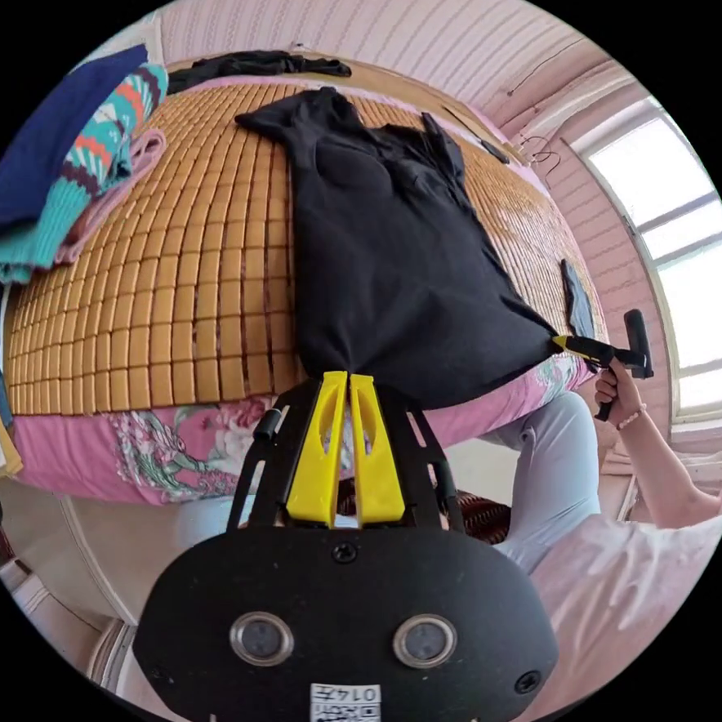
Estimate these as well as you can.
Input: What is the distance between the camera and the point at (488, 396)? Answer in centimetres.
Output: approx. 29.8 centimetres
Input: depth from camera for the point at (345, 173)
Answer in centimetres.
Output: approx. 25.5 centimetres
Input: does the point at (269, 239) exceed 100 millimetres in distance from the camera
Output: yes
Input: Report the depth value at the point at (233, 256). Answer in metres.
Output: approx. 0.205 metres
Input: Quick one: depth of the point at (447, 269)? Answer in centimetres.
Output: approx. 30.1 centimetres
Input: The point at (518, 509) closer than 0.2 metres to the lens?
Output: no
